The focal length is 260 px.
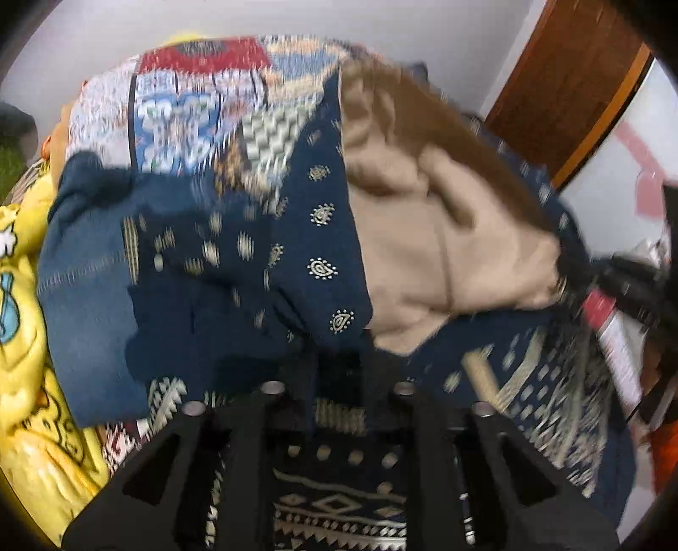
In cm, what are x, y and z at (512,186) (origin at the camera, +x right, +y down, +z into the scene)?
(13.0, -6.6, 15.7)

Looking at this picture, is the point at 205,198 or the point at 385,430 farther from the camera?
the point at 205,198

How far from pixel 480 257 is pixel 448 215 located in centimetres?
3.5

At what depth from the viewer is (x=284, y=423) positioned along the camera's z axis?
6.4 cm

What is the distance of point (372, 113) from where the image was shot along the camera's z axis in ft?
0.59

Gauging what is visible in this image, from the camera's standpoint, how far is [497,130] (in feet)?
5.06

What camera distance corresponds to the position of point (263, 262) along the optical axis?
0.498 feet

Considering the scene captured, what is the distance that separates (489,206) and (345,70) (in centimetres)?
14.5

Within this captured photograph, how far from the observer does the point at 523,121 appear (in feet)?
4.22

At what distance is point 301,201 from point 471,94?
210.4cm

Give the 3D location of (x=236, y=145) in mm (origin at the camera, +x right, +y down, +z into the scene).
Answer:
(-117, -146, 251)

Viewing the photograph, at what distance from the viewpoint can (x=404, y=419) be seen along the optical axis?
0.215ft

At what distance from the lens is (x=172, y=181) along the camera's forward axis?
0.24m

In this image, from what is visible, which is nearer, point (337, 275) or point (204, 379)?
point (337, 275)

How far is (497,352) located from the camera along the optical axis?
0.14m

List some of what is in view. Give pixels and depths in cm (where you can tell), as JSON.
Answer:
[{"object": "navy patterned garment", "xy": [322, 237], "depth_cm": 10.3}, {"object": "patchwork bedspread", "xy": [199, 102], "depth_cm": 25.7}, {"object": "yellow blanket", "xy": [26, 382]}]

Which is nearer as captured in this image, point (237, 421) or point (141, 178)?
point (237, 421)

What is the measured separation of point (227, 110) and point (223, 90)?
0.139 ft
